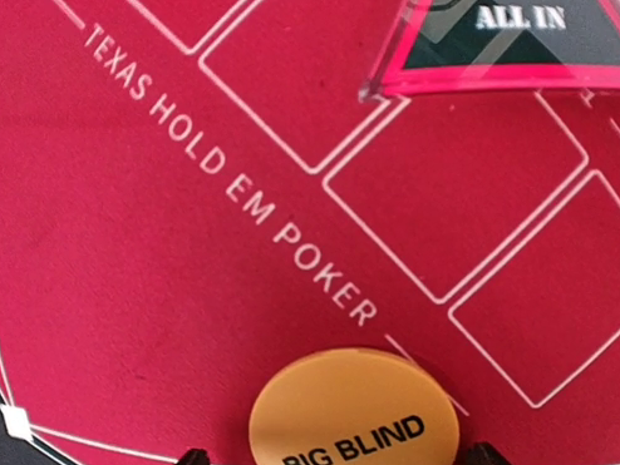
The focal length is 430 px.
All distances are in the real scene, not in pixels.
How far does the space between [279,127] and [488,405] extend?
7.7 centimetres

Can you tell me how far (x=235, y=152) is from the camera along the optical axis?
0.287ft

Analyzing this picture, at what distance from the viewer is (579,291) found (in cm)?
8.2

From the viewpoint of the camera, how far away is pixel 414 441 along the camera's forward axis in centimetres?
8.7

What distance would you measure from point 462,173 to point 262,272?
0.046 metres

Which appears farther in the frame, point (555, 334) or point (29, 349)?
point (29, 349)

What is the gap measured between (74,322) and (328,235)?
0.070 meters

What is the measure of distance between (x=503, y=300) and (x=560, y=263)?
0.015 m

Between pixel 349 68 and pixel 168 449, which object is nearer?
pixel 349 68

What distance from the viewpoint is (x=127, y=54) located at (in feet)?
0.287

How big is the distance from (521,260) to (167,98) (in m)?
0.083

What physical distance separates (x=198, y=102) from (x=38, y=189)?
1.95 inches

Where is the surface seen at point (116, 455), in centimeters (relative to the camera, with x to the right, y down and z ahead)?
(-5.7, 6.4, 10.6)

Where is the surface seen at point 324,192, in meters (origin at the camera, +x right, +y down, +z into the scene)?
(0.003, -0.008, 0.086)

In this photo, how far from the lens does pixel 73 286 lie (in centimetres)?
9.8

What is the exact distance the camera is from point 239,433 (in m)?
0.098

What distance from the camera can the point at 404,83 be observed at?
0.080 metres

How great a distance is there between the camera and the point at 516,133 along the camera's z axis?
7.9 centimetres

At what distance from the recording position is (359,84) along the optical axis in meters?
0.082

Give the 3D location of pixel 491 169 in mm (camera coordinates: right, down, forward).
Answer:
(36, -13, 81)
